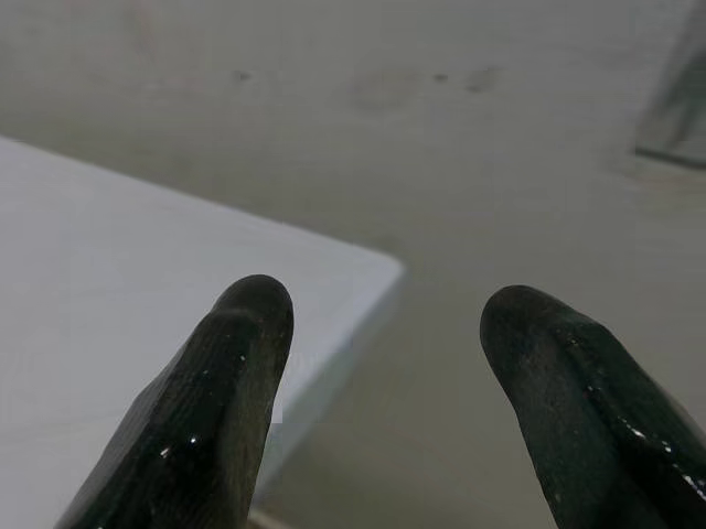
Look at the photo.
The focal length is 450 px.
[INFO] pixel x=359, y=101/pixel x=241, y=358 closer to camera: pixel x=241, y=358
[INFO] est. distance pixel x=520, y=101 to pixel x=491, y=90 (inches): 1.1
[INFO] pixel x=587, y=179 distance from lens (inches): 16.4
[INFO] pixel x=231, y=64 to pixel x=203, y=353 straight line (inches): 21.2
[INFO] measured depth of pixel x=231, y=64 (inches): 20.7
